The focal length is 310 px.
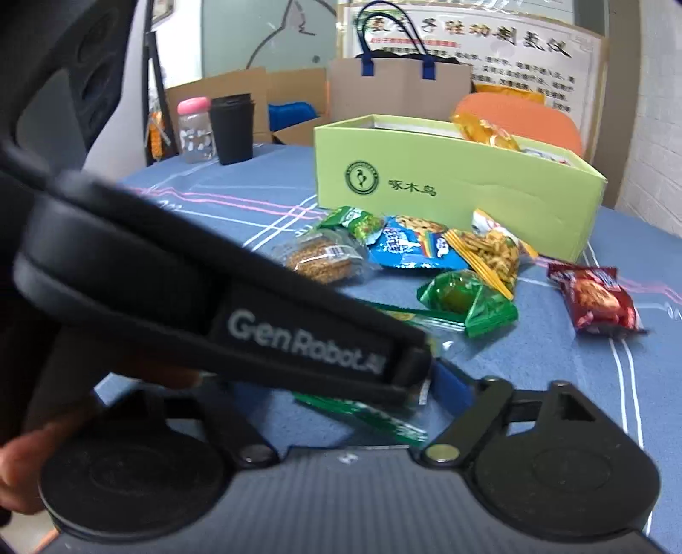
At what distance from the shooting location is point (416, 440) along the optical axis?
12.8 cm

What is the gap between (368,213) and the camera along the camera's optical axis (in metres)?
0.25

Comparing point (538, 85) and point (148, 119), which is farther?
point (538, 85)

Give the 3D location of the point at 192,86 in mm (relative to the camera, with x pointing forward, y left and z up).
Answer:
(616, 402, 501)

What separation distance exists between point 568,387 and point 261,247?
253 millimetres

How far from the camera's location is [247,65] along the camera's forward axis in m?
1.19

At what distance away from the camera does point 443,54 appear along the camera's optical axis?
859mm

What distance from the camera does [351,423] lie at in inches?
5.49

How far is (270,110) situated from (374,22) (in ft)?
1.71

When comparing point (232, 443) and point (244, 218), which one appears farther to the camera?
point (244, 218)

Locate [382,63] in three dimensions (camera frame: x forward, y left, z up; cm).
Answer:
(76.1, -9.0, 64.1)

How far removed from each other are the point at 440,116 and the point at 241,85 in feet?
1.77

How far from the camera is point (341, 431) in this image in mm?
136

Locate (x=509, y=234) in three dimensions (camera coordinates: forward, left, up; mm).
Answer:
(217, -119, 38)

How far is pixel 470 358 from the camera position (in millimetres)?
171

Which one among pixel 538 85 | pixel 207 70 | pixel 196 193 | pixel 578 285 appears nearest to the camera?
pixel 578 285

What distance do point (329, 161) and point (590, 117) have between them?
3.436 ft

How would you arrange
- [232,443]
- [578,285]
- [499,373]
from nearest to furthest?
[232,443]
[499,373]
[578,285]

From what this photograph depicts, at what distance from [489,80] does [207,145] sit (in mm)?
913

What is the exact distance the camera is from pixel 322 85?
2.735 feet

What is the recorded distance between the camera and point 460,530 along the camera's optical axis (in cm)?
3.5

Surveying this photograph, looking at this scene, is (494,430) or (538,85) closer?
(494,430)

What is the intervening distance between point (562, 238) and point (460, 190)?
0.350 feet
